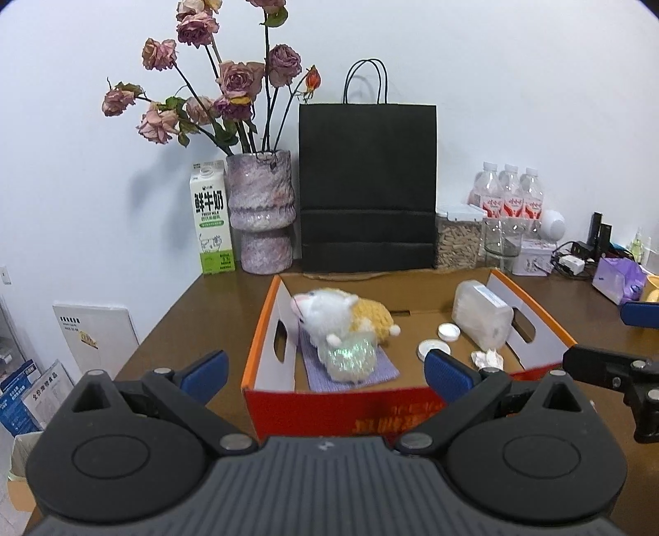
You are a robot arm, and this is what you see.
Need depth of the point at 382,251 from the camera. Around 58.3 cm.
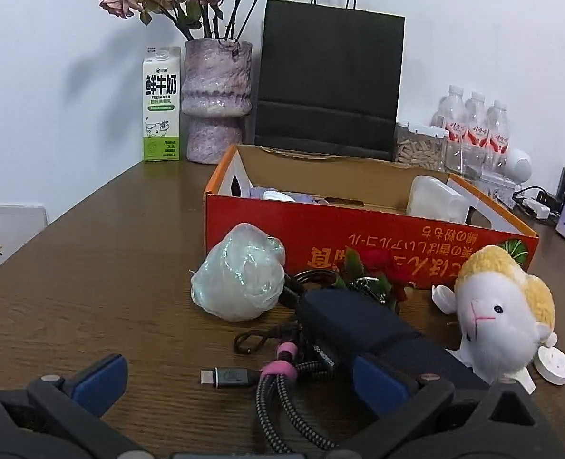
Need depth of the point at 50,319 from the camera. Around 22.0 cm.
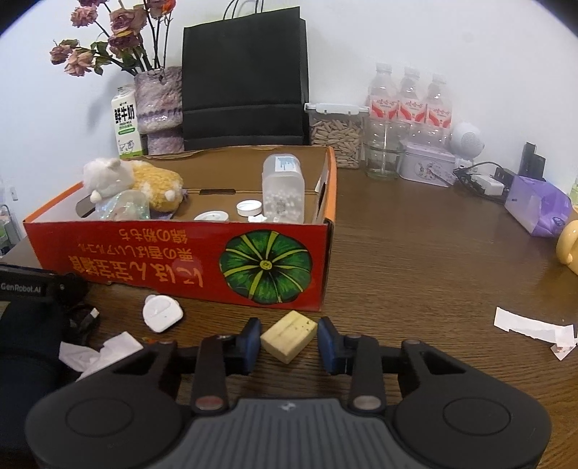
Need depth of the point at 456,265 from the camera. Around 23.4 cm.
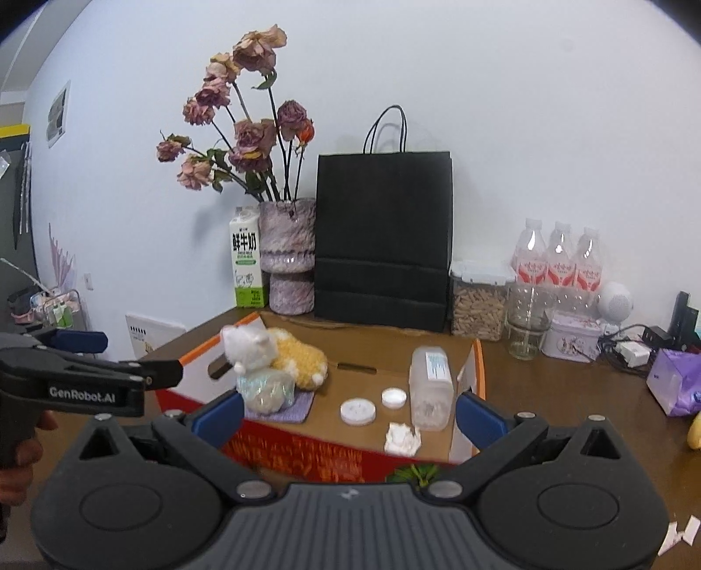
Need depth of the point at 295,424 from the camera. Around 35.6 cm.
